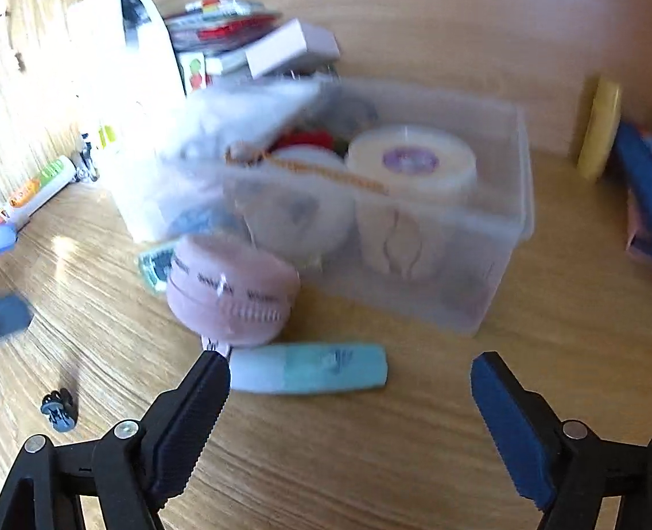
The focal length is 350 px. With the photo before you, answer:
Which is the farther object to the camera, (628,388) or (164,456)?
(628,388)

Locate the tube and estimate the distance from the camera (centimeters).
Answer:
(309, 369), 15.2 centimeters

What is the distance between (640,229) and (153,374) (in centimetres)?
33.6

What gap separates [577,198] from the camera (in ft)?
0.824

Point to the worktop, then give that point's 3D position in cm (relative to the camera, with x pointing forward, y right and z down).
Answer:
[411,486], at (12.0, 3.3, 8.9)

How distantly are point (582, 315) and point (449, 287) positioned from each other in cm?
9.7

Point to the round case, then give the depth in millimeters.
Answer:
[231,294], 140 millimeters

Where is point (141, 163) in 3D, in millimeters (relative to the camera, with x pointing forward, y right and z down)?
(187, -112, -61)

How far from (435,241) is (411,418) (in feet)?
0.254

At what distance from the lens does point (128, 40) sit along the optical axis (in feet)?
0.974

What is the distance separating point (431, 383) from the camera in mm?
154

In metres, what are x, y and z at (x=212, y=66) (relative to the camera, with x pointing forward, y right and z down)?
(0.309, -0.119, -0.201)

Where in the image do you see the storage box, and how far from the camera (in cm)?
[503,204], 24.4 cm

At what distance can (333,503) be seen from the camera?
118mm

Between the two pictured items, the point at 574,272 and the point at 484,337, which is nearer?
the point at 484,337

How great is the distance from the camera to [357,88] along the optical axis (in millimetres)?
259

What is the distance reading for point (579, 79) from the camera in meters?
0.250

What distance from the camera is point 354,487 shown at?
122mm

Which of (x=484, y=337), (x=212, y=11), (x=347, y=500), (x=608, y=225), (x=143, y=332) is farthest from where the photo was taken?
(x=212, y=11)

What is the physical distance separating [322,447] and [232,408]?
0.153 ft

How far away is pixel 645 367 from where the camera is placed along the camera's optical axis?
0.436ft
